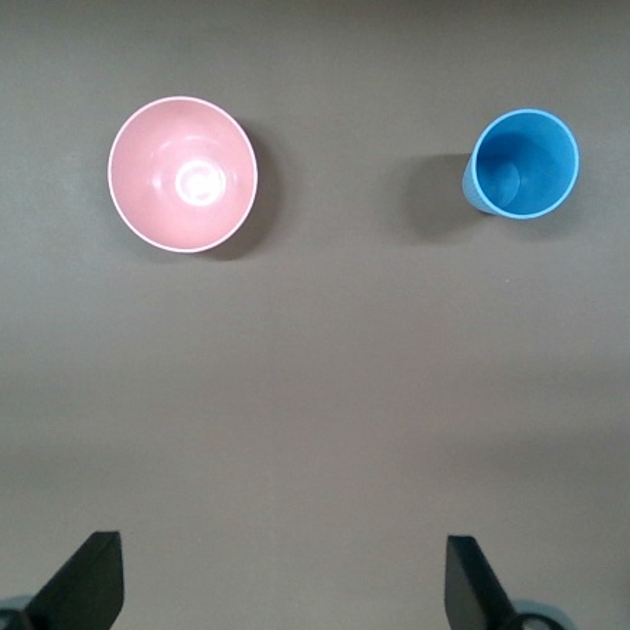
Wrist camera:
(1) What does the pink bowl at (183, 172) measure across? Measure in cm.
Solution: roughly 13.4 cm
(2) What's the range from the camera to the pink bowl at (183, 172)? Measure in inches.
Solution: roughly 21.0 in
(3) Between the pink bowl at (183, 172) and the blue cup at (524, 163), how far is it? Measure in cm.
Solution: roughly 32.1 cm
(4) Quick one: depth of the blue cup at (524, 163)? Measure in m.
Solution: roughly 0.507 m
